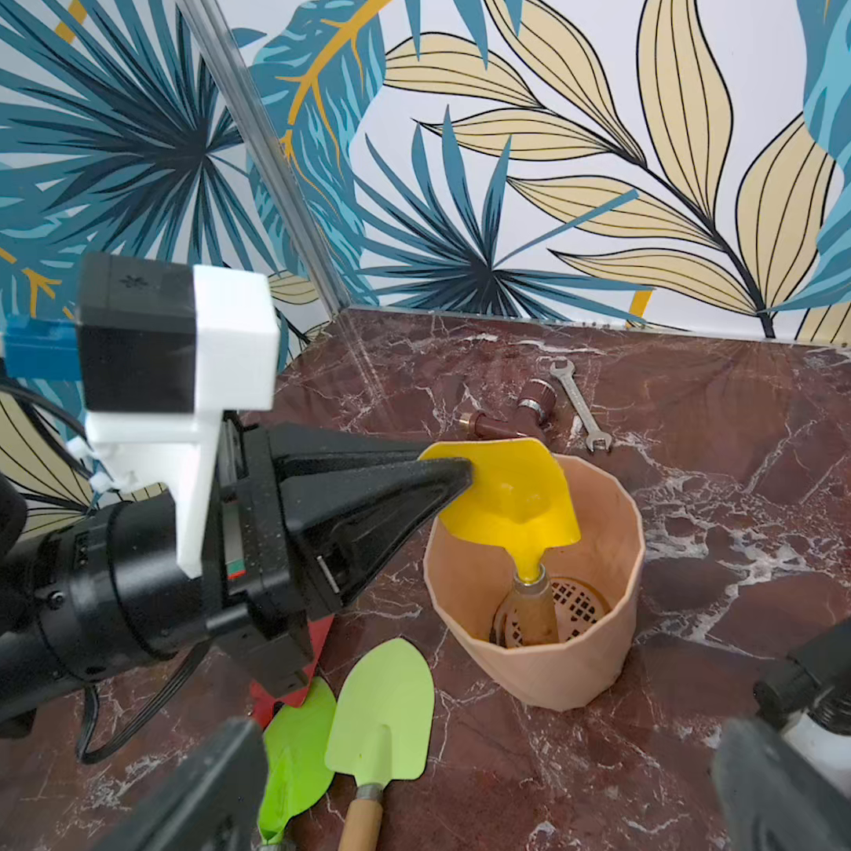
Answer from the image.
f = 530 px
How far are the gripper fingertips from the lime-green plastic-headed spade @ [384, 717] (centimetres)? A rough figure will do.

35 centimetres.

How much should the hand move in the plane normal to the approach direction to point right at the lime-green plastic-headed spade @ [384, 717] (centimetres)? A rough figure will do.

8 centimetres left, 26 centimetres down.

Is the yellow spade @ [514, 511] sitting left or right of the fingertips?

Right.

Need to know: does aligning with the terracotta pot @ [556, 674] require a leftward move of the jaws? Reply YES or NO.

NO.

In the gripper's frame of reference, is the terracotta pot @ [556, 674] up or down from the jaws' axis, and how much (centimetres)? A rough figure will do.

16 centimetres down.

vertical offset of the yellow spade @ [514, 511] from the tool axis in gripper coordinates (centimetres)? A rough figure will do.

6 centimetres down.

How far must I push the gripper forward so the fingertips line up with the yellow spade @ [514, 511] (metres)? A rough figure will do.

0.16 metres.

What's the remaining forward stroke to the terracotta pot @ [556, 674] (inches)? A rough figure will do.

6 inches.

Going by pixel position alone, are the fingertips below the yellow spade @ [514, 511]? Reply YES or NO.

YES.

